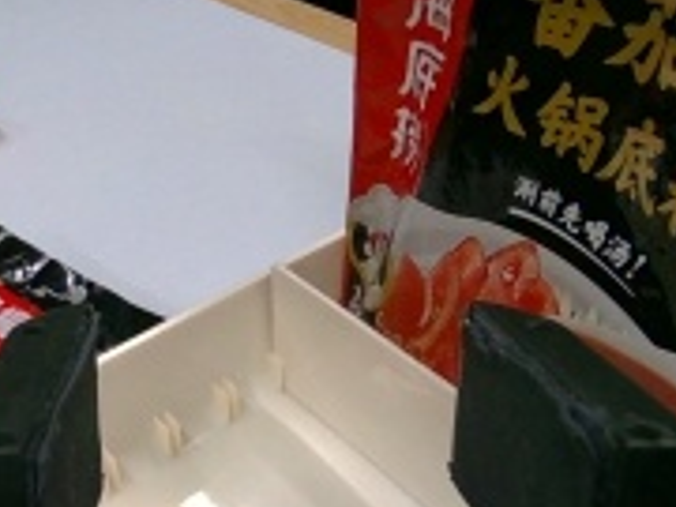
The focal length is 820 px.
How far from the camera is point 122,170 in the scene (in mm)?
419

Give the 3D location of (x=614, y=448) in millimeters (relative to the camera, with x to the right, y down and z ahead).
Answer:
(23, 17, 73)

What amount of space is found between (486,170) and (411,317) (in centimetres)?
5.5

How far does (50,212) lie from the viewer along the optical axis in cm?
38.6

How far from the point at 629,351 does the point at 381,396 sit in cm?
8.3

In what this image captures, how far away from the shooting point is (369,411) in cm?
26.3

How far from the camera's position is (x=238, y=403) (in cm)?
28.7

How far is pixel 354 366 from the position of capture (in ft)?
0.85

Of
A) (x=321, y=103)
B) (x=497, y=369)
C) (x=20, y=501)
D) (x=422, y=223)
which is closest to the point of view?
(x=20, y=501)

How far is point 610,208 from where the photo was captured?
196 millimetres

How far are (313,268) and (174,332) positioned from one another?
59 mm

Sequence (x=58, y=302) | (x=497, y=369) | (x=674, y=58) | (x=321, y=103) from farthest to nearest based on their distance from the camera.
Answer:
(x=321, y=103) > (x=58, y=302) > (x=674, y=58) > (x=497, y=369)

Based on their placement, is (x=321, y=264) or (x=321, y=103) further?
(x=321, y=103)

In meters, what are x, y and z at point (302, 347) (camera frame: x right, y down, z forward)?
(-0.013, 0.032, 0.277)

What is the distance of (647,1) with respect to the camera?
0.18 m

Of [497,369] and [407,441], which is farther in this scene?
[407,441]

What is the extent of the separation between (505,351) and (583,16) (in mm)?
124

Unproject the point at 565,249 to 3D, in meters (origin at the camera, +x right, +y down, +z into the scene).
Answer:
(0.053, 0.000, 0.206)

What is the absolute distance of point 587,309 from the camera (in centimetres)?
20.0

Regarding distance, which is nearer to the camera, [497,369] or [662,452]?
[662,452]

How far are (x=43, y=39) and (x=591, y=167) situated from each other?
1.461 feet

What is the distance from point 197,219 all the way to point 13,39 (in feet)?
0.82

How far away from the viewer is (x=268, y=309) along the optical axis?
28.1 centimetres
